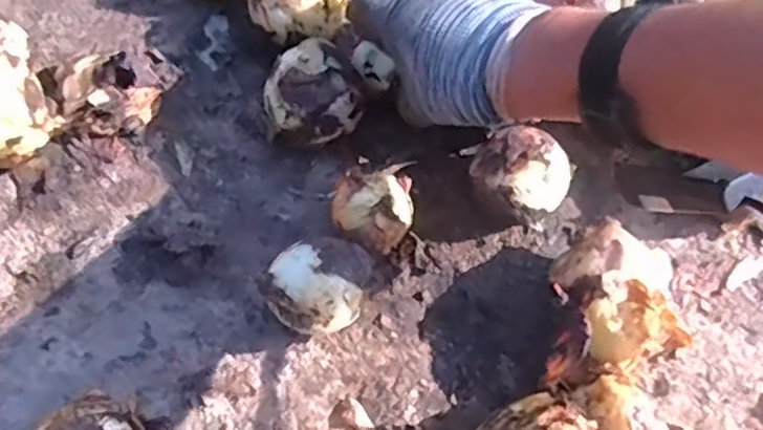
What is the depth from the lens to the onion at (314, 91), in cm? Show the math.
Edge pixels: (314, 37), (314, 146)
Real size parallel to the image plane ≈ 7.5 cm
Apparent size = 146 − 37 = 109 px
Focal length ≈ 700 px
Depth = focal length × real size ÷ apparent size = 700 × 7.5 ÷ 109 = 48.2 cm
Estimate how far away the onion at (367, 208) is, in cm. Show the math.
Edge pixels: (384, 168), (384, 255)
Real size parallel to the image plane ≈ 5.7 cm
Apparent size = 255 − 168 = 87 px
Depth = focal length × real size ÷ apparent size = 700 × 5.7 ÷ 87 = 45.9 cm
